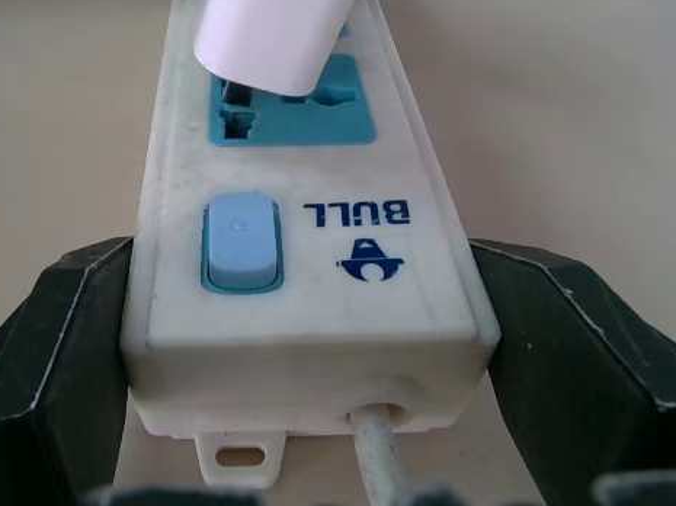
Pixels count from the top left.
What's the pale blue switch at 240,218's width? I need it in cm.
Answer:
1.0 centimetres.
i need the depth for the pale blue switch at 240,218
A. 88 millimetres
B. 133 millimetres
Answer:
A. 88 millimetres
